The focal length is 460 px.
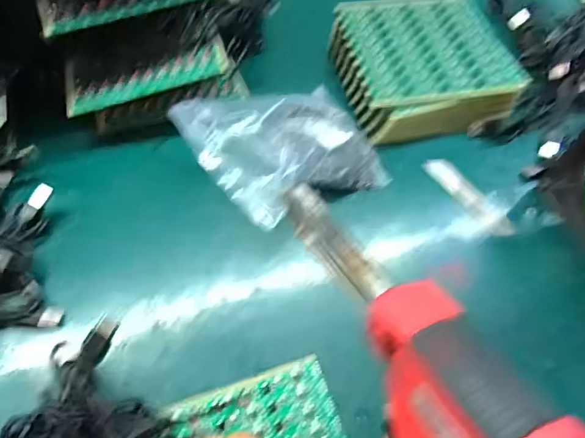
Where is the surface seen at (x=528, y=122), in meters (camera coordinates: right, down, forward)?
(0.244, -0.099, 0.473)

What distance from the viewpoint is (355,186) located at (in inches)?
16.47

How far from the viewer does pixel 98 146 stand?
1.420ft

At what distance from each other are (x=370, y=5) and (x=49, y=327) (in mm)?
437

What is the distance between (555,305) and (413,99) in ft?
0.724

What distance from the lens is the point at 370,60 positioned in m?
0.452

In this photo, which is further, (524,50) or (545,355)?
(524,50)

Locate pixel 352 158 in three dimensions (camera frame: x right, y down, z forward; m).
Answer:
(0.053, -0.054, 0.410)

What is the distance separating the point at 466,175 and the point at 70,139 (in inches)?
14.88

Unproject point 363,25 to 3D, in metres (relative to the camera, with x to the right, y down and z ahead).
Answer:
(0.074, -0.201, 0.475)

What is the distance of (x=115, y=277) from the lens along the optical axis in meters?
0.373

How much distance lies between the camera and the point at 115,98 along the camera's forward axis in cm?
40.7

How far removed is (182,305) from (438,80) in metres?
0.319

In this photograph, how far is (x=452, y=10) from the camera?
0.497 metres

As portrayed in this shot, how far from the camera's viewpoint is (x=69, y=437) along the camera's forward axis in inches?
11.15

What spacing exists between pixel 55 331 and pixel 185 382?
10.8cm

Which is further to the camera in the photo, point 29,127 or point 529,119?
point 529,119

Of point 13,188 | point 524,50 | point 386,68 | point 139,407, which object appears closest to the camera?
point 139,407

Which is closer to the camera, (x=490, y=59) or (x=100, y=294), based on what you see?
(x=100, y=294)

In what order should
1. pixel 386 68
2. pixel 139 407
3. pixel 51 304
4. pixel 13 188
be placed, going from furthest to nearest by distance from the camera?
pixel 386 68
pixel 13 188
pixel 51 304
pixel 139 407

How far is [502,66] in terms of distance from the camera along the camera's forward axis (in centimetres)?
46.4

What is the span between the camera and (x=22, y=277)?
352 mm

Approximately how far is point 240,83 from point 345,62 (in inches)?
4.43
